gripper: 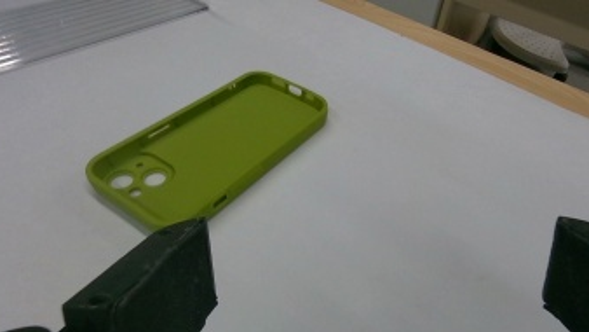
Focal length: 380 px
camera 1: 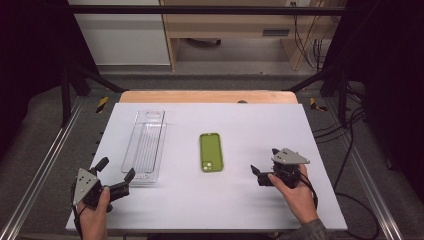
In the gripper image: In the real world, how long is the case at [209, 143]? 15.4 centimeters
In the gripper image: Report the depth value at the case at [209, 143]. 24.9 centimeters
